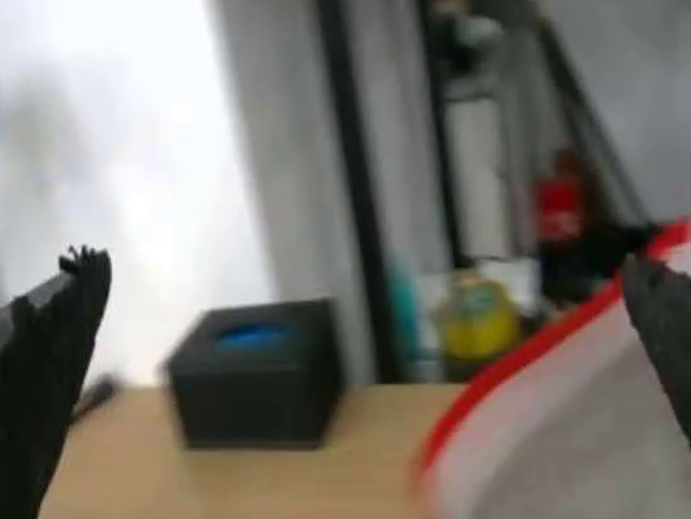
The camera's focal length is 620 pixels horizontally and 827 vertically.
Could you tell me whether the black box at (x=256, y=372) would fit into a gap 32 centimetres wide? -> Yes.
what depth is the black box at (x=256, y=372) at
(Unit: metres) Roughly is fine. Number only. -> 0.72
